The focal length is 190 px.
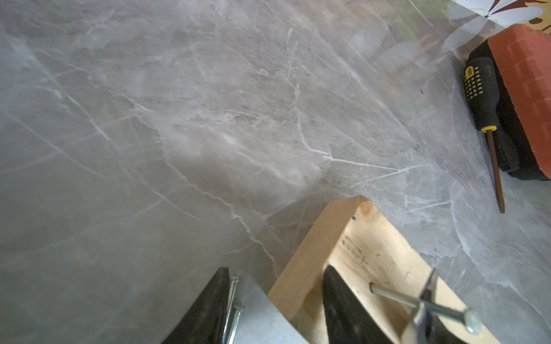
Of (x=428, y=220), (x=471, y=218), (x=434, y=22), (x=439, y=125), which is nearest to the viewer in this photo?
(x=428, y=220)

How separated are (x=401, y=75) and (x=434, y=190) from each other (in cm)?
13.2

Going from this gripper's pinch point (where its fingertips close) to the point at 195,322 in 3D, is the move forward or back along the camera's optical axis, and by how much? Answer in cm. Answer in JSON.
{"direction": "back", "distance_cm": 3.2}

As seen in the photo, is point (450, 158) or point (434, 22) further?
point (434, 22)

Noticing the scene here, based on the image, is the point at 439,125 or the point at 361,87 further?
the point at 439,125

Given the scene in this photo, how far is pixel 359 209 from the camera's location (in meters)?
0.12

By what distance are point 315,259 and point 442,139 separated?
226 millimetres

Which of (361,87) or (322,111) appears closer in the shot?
(322,111)

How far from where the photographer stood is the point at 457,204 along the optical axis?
0.21m

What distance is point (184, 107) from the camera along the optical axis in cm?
13.8

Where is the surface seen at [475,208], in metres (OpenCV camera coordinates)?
(0.224, 0.040, 0.215)

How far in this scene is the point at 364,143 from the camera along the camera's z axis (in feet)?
0.61

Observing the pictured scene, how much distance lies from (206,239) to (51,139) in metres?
0.10

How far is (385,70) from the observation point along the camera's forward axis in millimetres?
225

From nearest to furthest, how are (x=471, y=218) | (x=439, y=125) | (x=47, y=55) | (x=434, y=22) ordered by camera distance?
1. (x=47, y=55)
2. (x=471, y=218)
3. (x=439, y=125)
4. (x=434, y=22)

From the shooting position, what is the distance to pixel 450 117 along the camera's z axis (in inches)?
9.63

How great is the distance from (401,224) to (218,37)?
0.22 meters

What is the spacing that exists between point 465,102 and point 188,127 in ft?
1.16

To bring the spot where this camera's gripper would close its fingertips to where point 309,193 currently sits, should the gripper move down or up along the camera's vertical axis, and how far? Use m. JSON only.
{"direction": "up", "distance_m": 0.033}

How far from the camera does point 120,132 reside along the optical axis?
121 millimetres

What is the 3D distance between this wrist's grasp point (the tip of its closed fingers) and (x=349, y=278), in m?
0.04

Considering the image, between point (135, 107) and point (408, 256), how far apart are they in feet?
0.64

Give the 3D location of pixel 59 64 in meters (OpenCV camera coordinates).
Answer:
(-0.133, -0.061, 0.119)

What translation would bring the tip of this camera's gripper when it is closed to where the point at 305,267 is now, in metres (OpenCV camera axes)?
(0.018, 0.003, 0.019)

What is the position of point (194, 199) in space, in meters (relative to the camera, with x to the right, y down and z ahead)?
(-0.052, 0.018, 0.125)

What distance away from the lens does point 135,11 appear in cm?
14.4

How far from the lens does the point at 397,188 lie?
0.606ft
